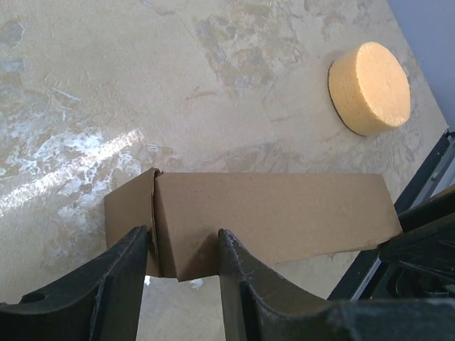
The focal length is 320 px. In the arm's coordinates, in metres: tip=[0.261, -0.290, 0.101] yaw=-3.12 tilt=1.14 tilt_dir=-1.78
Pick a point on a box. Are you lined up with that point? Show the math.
Box: pixel (287, 216)
Spot straight below the gripper: (181, 235)
Error right in the image ≈ 0.062 m
Error up in the image ≈ 0.013 m
Image right, in the arm's axes = (cos(yaw), sin(yaw)) = (cos(-3.12), sin(-3.12)) = (-1.000, -0.022)
Image up, in the arm's axes = (-sin(yaw), cos(yaw)) = (0.022, -1.000)
Move = error right × image right + error up × image up = 0.062 × (-1.000, -0.022) + 0.013 × (0.022, -1.000) = (-0.062, -0.014) m
Target = tip + move = (0.261, -0.290) + (-0.062, -0.014) = (0.199, -0.304) m
Distance to move = √((-0.062)² + (-0.014)²) = 0.064 m
Lined up (within 0.02 m)? 0.064 ≥ 0.02, so no
